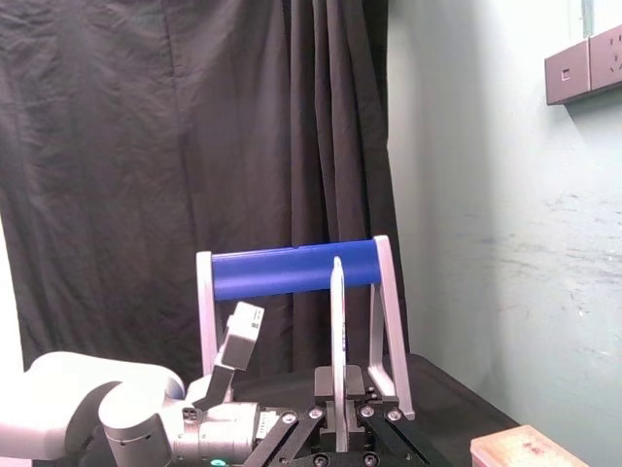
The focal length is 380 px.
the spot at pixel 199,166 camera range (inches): 48.5
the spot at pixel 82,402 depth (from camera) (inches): 14.8
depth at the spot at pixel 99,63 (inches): 48.7
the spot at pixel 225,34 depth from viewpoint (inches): 46.5
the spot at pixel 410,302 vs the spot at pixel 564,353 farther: spot at pixel 410,302
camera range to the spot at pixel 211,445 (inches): 14.1
